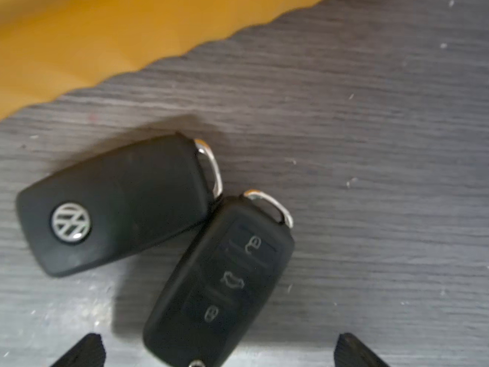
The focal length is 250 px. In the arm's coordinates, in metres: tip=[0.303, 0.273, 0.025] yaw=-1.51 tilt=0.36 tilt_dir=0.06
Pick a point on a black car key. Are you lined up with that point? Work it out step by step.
Black car key: pixel (223, 280)
Where the gripper would land: (228, 344)
Error right in the picture ≈ -0.001 m
Error up in the picture ≈ 0.027 m
Picture right, in the arm's axes = (cos(yaw), sin(yaw)) = (cos(-1.51), sin(-1.51)) = (0.061, -0.998)
Picture up, in the arm's axes = (-sin(yaw), cos(yaw)) = (0.998, 0.061)
Move = error right × picture right + error up × picture up = -0.001 × (0.061, -0.998) + 0.027 × (0.998, 0.061) = (0.027, 0.003) m
New position = tip + move = (0.303, 0.273) + (0.027, 0.003) = (0.330, 0.276) m
Length of the move = √(0.027² + 0.003²) = 0.027 m
Lined up (within 0.02 m)? 0.027 ≥ 0.02, so no
